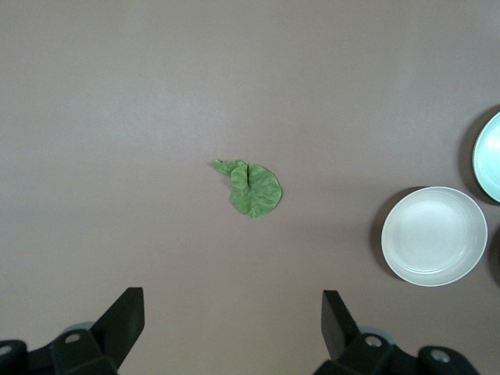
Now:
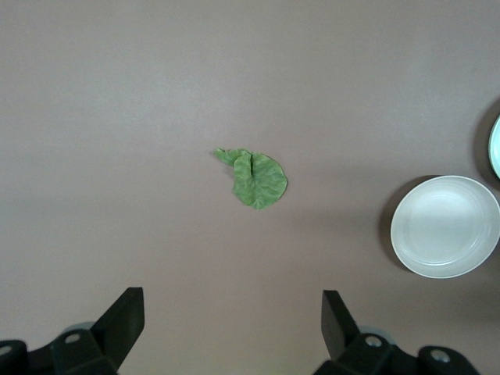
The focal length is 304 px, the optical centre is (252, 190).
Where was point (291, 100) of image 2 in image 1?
[285, 114]
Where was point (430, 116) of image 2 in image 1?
[417, 131]
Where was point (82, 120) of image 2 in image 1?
[87, 131]
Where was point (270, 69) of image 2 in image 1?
[266, 85]
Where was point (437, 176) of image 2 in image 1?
[424, 187]
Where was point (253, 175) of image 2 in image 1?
[249, 185]
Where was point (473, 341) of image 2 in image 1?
[464, 349]
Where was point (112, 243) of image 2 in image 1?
[112, 250]
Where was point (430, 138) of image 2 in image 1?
[417, 151]
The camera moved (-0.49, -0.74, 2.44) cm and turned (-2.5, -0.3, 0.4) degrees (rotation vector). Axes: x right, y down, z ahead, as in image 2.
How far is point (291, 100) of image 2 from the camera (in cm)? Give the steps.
Same point in image 1: (285, 114)
Lens distortion: small
Corrected for the turn = (285, 114) rotated by (2.5, 0.3, -0.4) degrees = (286, 99)
Parallax in x = 286 - 291 = -5 px, too small to triangulate
Depth ≈ 55.1 cm
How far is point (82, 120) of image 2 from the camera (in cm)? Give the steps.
Same point in image 1: (87, 131)
Lens distortion: small
Corrected for the turn = (87, 131) rotated by (2.5, 0.3, -0.4) degrees = (87, 118)
Parallax in x = 87 - 82 = 5 px, too small to triangulate
Depth ≈ 57.9 cm
